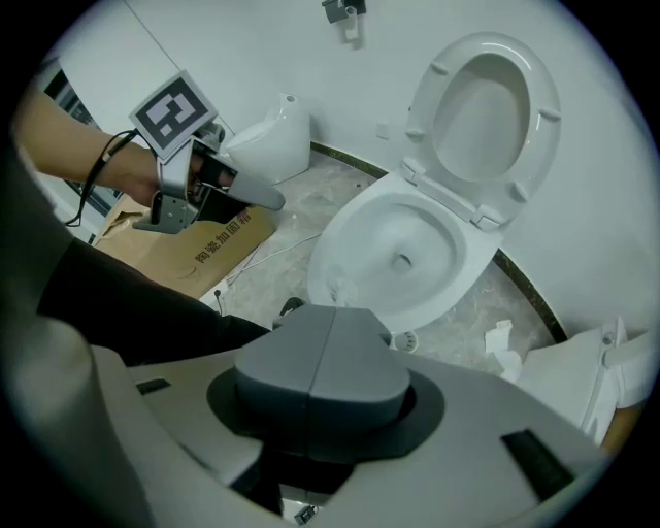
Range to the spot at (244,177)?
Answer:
The camera is 141 millimeters from the spot at (244,177).
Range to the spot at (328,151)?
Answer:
I'd say 1210 millimeters.
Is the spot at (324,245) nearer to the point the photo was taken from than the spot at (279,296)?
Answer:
Yes
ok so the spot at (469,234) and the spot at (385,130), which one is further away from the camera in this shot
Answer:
The spot at (385,130) lies farther out.
